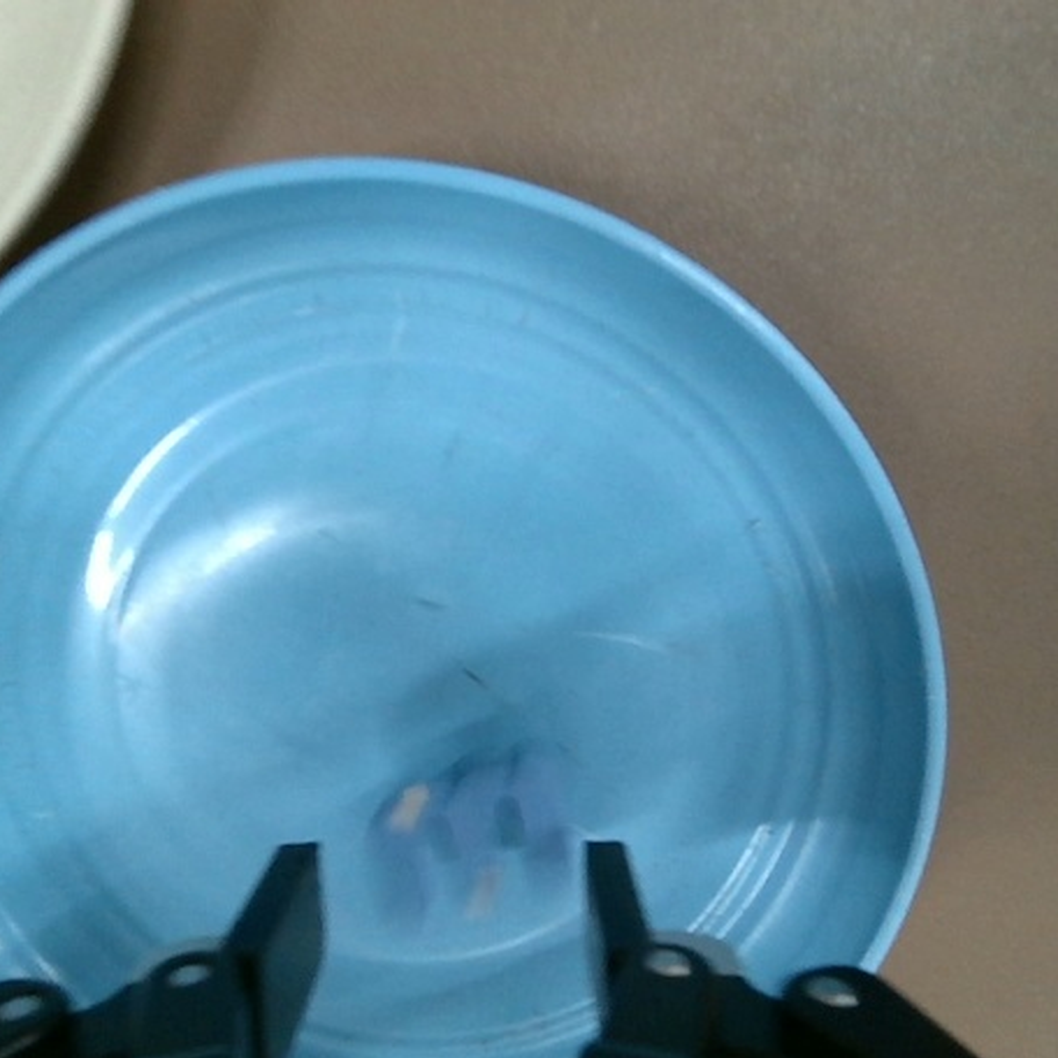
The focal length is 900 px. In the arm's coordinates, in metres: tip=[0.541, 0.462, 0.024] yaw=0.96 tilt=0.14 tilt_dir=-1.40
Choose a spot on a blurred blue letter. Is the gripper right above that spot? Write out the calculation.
Blurred blue letter: pixel (469, 843)
Going straight down, the gripper lands at: (465, 828)
Gap right in the picture ≈ 0.001 m
Gap up in the picture ≈ -0.004 m
Picture right, in the arm's axes = (cos(yaw), sin(yaw)) = (cos(0.96), sin(0.96)) = (0.574, 0.819)
Picture up, in the arm's axes = (-sin(yaw), cos(yaw)) = (-0.819, 0.574)
Move = gap right × picture right + gap up × picture up = 0.001 × (0.574, 0.819) + (-0.004) × (-0.819, 0.574) = (0.004, -0.001) m
Goal = tip + move = (0.541, 0.462) + (0.004, -0.001) = (0.545, 0.461) m
Length of the move = √(0.004² + (-0.001)²) = 0.004 m
Lined up (within 0.02 m)? 0.004 < 0.02, so yes
